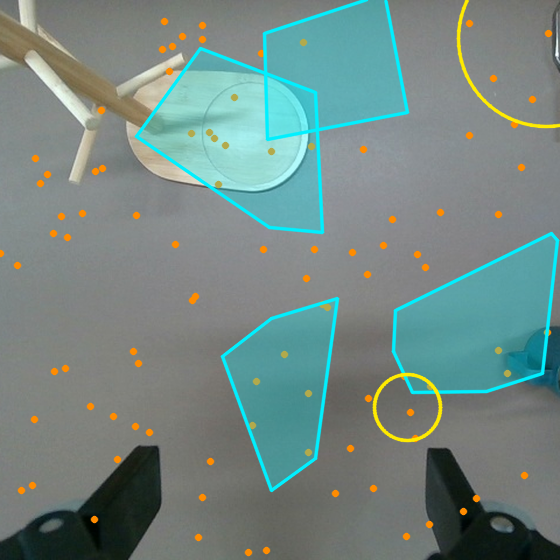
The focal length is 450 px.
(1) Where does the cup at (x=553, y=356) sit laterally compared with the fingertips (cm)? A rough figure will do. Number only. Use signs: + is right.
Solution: +27
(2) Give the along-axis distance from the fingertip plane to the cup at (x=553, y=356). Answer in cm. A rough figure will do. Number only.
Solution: 34
